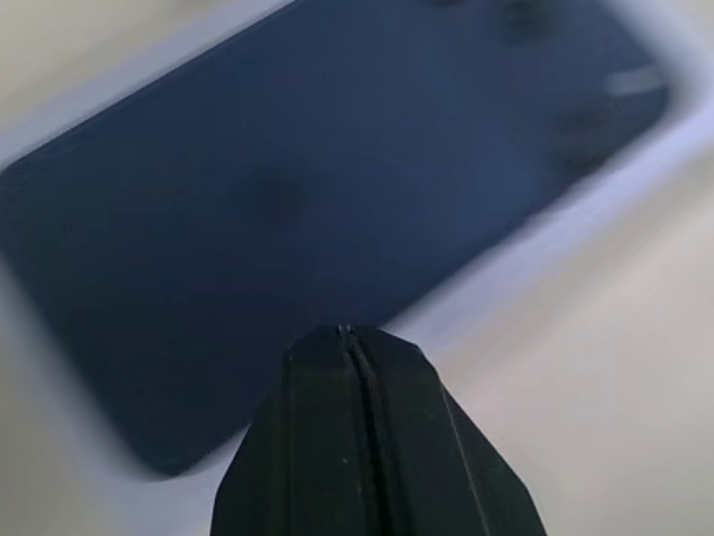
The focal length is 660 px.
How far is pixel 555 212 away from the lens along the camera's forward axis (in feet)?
0.490

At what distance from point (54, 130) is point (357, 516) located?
103mm

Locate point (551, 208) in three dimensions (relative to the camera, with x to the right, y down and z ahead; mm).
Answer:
(42, -13, 149)

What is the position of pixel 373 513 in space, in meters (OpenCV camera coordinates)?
(0.002, 0.023, 0.061)

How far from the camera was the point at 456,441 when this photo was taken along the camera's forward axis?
2.69 inches

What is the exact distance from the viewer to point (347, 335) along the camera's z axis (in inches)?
3.52

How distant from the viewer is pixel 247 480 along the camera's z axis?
6.5cm

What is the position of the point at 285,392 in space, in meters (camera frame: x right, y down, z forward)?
(-0.008, 0.014, 0.073)

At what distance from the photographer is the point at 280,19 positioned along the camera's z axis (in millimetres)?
147

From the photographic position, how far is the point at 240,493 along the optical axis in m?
0.064

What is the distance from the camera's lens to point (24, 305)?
111 mm

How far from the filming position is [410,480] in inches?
2.45

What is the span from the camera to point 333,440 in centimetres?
6.6
